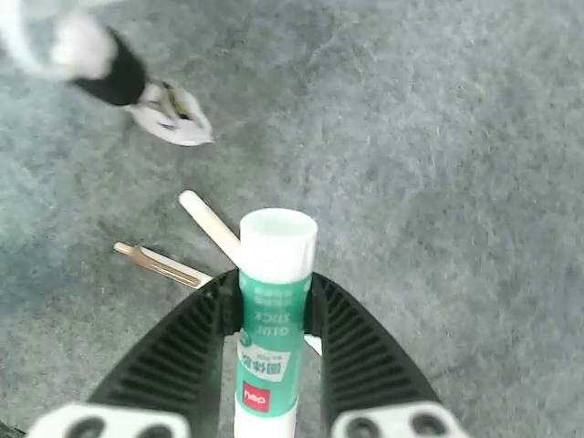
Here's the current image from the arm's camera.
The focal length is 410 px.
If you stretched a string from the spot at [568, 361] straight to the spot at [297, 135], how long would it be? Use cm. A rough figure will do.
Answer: approx 25 centimeters
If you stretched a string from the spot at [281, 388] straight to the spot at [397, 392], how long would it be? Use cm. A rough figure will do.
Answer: approx 5 centimeters
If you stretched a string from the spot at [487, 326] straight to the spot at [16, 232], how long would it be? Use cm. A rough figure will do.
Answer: approx 32 centimeters
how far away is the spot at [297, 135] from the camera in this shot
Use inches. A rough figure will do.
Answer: Somewhere near 10 inches.
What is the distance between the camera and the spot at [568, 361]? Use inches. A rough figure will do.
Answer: Looks like 12 inches.
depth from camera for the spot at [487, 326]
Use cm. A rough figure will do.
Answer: 29 centimeters.
